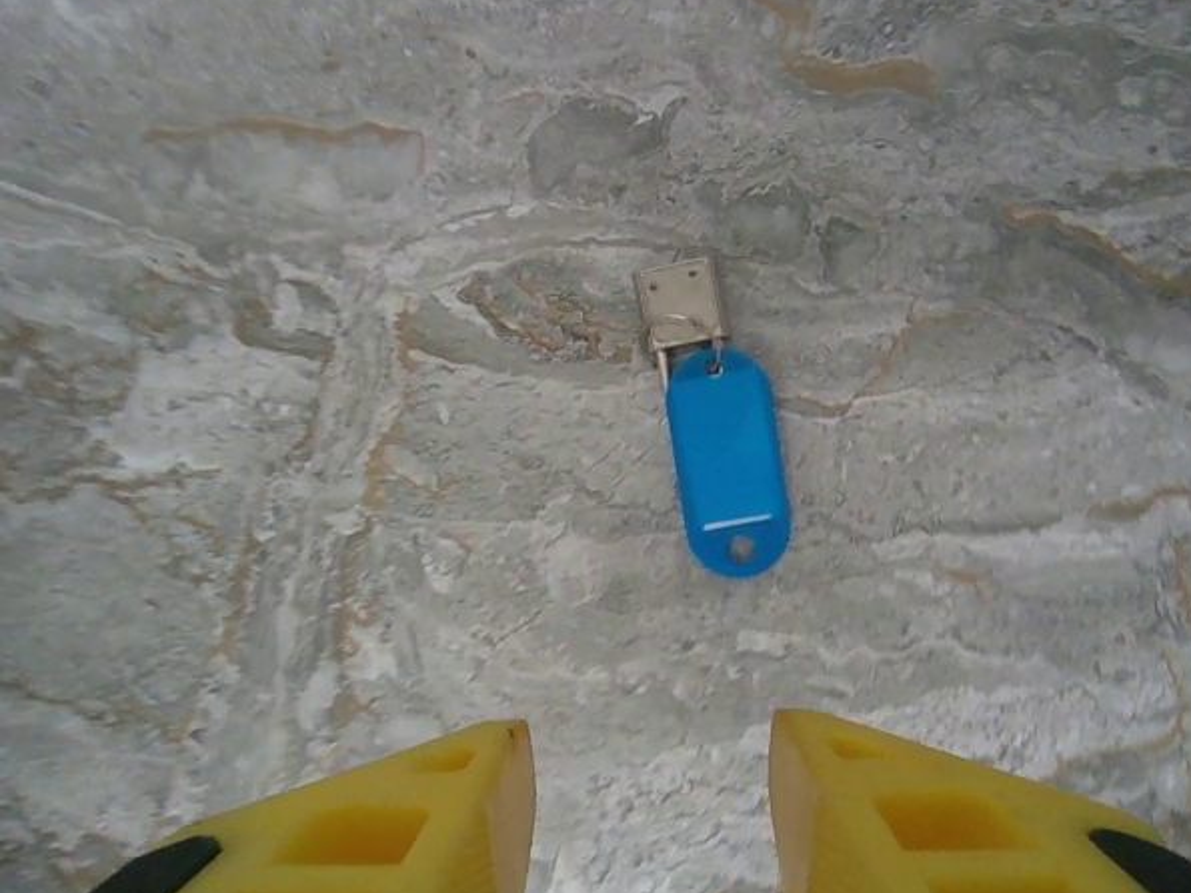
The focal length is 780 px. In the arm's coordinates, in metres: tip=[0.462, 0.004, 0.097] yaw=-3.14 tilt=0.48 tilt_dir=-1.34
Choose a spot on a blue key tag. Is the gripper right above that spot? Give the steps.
Blue key tag: at (725, 459)
Going straight down, the gripper lands at: (690, 627)
Gap right in the image: about 0.009 m
Gap up in the image: about 0.037 m
Image right, in the arm's axes = (cos(yaw), sin(yaw)) = (cos(-3.14), sin(-3.14)) = (-1.000, -0.002)
Image up, in the arm's axes = (-sin(yaw), cos(yaw)) = (0.002, -1.000)
Move = gap right * image right + gap up * image up = 0.009 * (-1.000, -0.002) + 0.037 * (0.002, -1.000) = (-0.009, -0.037) m
Target = tip + move = (0.462, 0.004) + (-0.009, -0.037) = (0.453, -0.033) m
Length of the move = sqrt((-0.009)^2 + (-0.037)^2) = 0.038 m
Lined up (within 0.02 m)? 0.038 >= 0.02, so no
